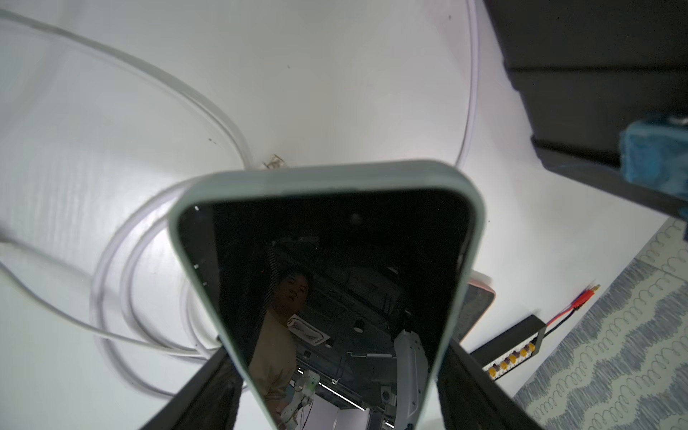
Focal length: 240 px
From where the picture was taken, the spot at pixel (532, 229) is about nine inches away.
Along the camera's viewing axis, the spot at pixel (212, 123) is four inches out.
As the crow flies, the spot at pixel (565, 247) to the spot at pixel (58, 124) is sixteen inches.
